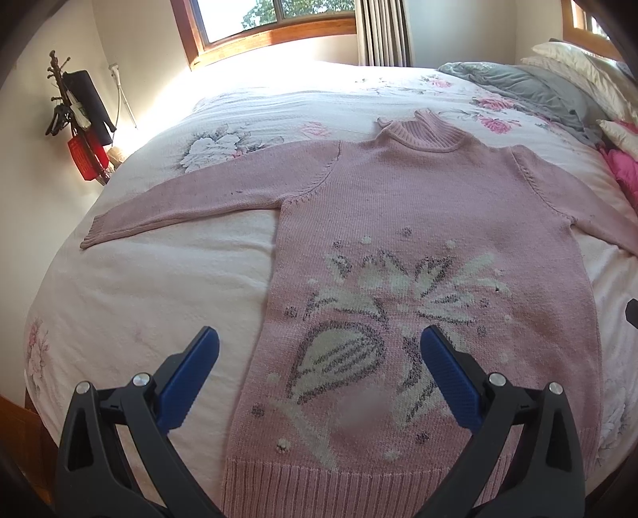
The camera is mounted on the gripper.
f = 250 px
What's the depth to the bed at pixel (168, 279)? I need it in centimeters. Looks like 25.2 cm.
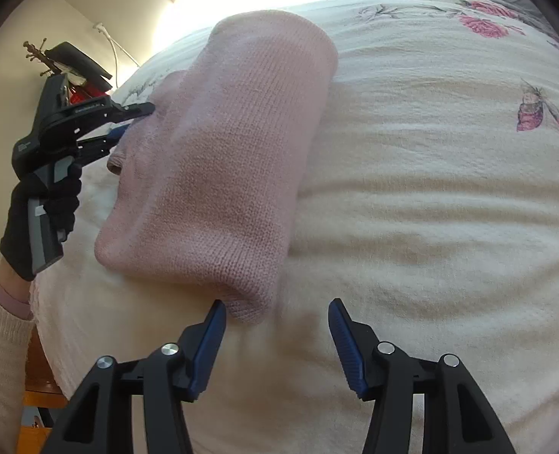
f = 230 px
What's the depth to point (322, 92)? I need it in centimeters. Looks like 16.3 cm.
